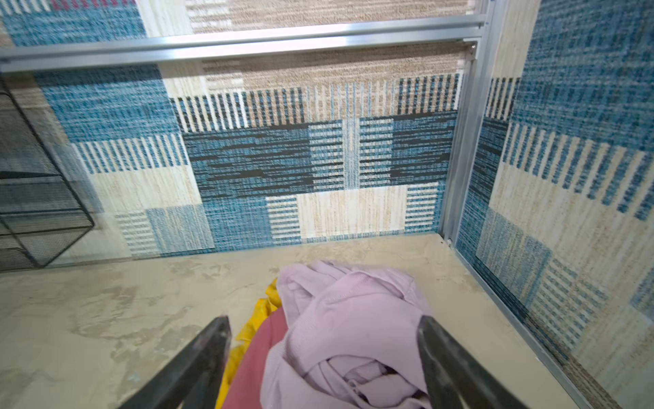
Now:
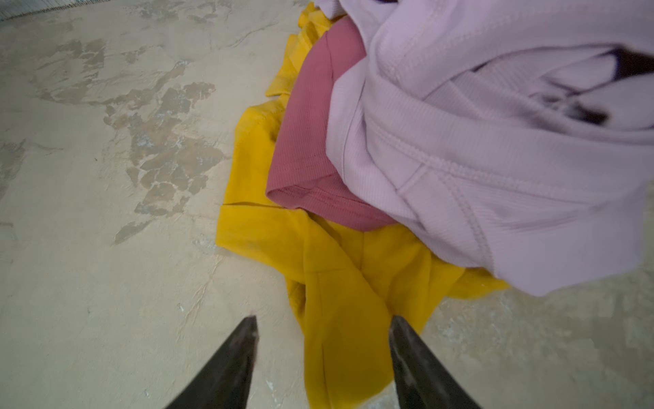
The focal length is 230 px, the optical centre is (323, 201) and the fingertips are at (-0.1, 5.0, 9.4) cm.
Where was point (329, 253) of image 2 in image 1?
out of view
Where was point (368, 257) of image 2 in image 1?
out of view
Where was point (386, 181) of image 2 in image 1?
out of view
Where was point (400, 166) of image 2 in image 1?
out of view
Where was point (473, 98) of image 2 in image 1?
[325, 378]
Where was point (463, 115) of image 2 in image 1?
[322, 387]
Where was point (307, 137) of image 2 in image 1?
[250, 384]
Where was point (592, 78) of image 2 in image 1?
[371, 374]
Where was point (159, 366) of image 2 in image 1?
out of view
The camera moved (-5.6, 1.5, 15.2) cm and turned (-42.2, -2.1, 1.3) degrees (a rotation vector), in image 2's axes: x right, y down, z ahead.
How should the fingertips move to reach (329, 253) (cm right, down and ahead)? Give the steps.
Same point in image 1: out of view, so can't triangulate
Estimated depth ~ 15.2 cm
Right of the camera ~ 0.4 cm
Down from the camera ~ 3.2 cm
From the fingertips = (right, down, depth) - fingertips = (0.4, 3.2, 15.2) - (-0.1, 5.0, 9.4) = (0.5, -1.8, 5.8) cm
Would the fingertips close on that exact spot? no
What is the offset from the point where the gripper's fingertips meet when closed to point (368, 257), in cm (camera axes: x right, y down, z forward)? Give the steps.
Same point in image 1: out of view, so can't triangulate
Estimated depth ~ 15.9 cm
Right of the camera ~ 3.1 cm
Down from the camera ~ 3.6 cm
From the fingertips = (right, down, depth) - fingertips = (3.1, 3.6, 15.9) - (-0.1, 5.0, 9.4) = (3.2, -1.4, 6.5) cm
Would the fingertips close on that exact spot? no
